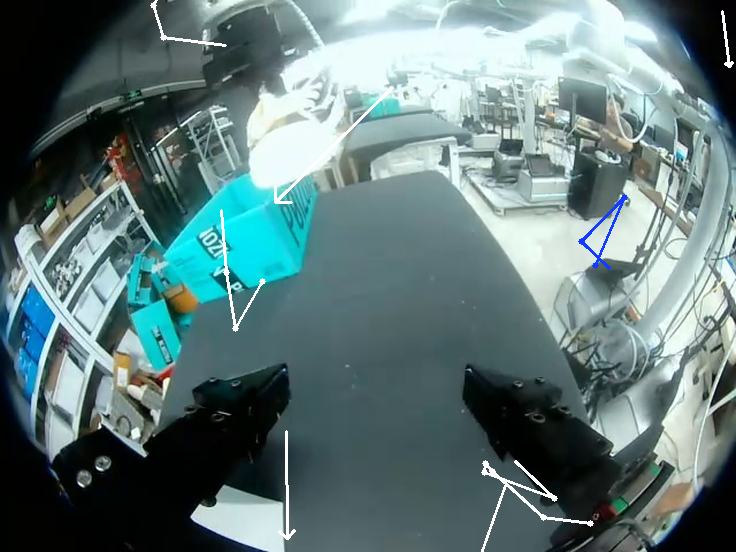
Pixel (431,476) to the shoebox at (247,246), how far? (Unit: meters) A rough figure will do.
Roughly 0.45 m
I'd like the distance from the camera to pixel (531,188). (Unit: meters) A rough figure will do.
Roughly 1.49 m
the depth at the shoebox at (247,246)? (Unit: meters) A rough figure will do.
Roughly 0.40 m
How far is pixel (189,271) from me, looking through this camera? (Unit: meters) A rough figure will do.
Roughly 0.41 m
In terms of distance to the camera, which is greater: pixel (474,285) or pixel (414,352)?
Pixel (474,285)
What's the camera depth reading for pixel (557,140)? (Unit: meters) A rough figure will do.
Roughly 2.62 m
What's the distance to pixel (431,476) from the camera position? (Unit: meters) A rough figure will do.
Roughly 0.19 m
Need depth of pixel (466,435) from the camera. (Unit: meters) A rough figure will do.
Roughly 0.21 m
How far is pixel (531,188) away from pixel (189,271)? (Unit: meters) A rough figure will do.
Roughly 2.07 m
